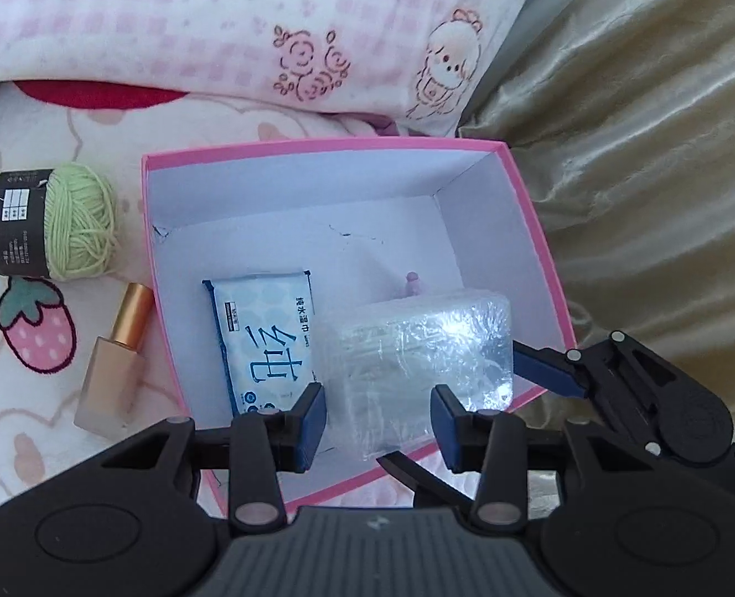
Which is the closer of the two, the point at (51, 431) or the point at (427, 335)?
The point at (427, 335).
Please report the distance between the lens and the point at (120, 459). A rough figure will do. Spell it out.
Seven centimetres.
Depth to the point at (497, 253), please. A rough figure will do. Spell it out.
Thirty-six centimetres.
What's the z-distance of the point at (225, 152) from the camera? A rough figure will do. Spell it out.
Twenty-two centimetres.
Could you check if the point at (622, 41) is closer to the camera than 30 centimetres? Write 1 for yes and 0 for no.
0
